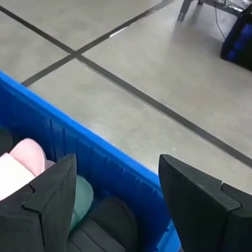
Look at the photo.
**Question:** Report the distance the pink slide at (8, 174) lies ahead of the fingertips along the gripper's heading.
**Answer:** 27.1 centimeters.

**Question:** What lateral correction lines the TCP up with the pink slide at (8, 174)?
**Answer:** Left by 18.7 centimeters.

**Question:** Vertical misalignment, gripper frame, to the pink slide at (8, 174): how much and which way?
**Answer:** Down by 18.3 centimeters.

